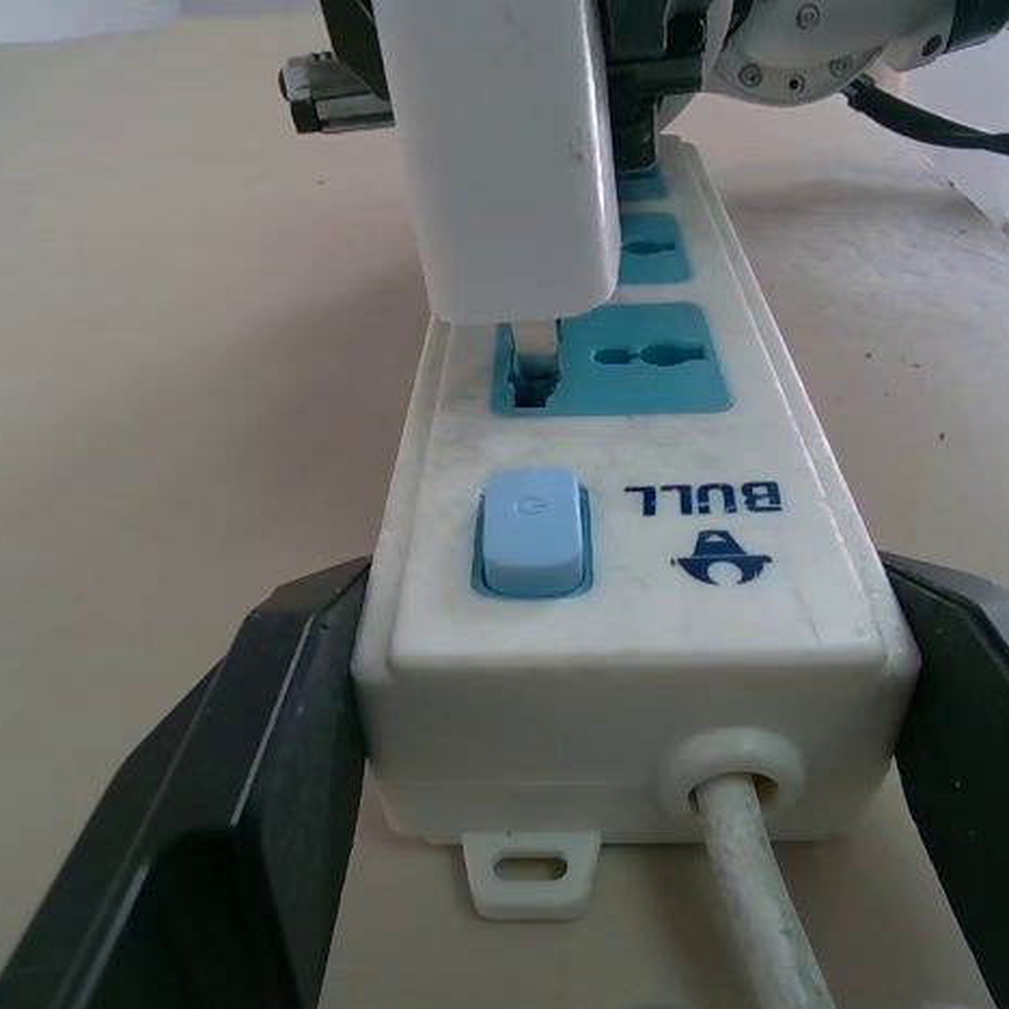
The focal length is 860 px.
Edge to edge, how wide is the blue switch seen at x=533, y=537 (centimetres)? roughly 1.2 cm
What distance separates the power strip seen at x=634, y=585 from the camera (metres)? About 0.090 m from the camera.
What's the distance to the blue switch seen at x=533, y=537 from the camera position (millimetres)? The blue switch seen at x=533, y=537 sits about 91 mm away.
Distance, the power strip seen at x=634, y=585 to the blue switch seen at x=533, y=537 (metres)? ~0.012 m
